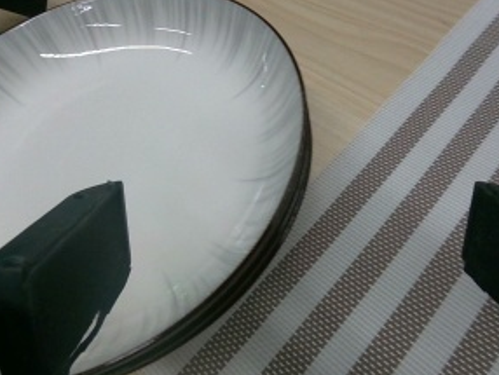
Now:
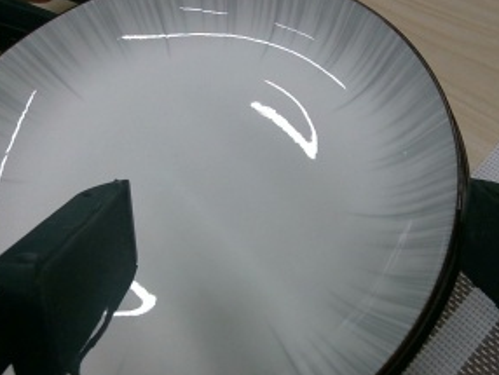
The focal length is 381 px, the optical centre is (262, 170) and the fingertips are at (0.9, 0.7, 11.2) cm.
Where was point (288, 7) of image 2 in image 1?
[194, 17]
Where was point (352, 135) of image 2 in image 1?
[245, 119]
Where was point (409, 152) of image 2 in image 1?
[279, 126]
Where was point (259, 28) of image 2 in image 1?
[173, 38]
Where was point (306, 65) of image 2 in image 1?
[210, 66]
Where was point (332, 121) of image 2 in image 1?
[229, 108]
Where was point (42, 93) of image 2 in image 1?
out of view
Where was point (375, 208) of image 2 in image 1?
[256, 173]
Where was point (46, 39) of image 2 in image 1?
out of view
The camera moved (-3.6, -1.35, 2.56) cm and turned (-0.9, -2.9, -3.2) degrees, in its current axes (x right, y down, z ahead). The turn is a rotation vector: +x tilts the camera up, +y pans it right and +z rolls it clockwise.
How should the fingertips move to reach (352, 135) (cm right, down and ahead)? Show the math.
Match in image 1: (245, 119)
Lens distortion: small
With the camera's turn undone = (245, 119) rotated by (0.9, 2.9, 3.2) degrees = (267, 113)
Disparity in x = 267 - 352 = -85 px
Pixels from centre = 267 - 262 = 5 px
Depth = (focal length × move right - pixels from centre × move ahead) / disparity = (381 × (-3.6) - 5 × 2.56) / (-85) = (-1371.6 - 12.8) / (-85) = -1384.4 / (-85) = 16.3 cm
Right of the camera = (x - centre x) × depth / focal length = (352 - 262) × 16.3 / 381 = 3.9 cm
Down from the camera = (y - centre y) × depth / focal length = (135 - 170) × 16.3 / 381 = -1.5 cm
From the fingertips = (right, down, depth) - fingertips = (3.9, -1.5, 16.3) - (0.9, 0.7, 11.2) = (3.0, -2.2, 5.1) cm
Is that point where the fingertips would close? no
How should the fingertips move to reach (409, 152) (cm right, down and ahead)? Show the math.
Match in image 1: (279, 126)
Lens distortion: small
With the camera's turn undone = (279, 126) rotated by (0.9, 2.9, 3.2) degrees = (301, 121)
Disparity in x = 301 - 409 = -108 px
Pixels from centre = 301 - 262 = 39 px
Depth = (focal length × move right - pixels from centre × move ahead) / disparity = (381 × (-3.6) - 39 × 2.56) / (-108) = (-1371.6 - 99.84) / (-108) = -1471.44 / (-108) = 13.6 cm
Right of the camera = (x - centre x) × depth / focal length = (409 - 262) × 13.6 / 381 = 5.2 cm
Down from the camera = (y - centre y) × depth / focal length = (152 - 170) × 13.6 / 381 = -0.6 cm
From the fingertips = (right, down, depth) - fingertips = (5.2, -0.6, 13.6) - (0.9, 0.7, 11.2) = (4.3, -1.3, 2.4) cm
Is that point where the fingertips would close? no
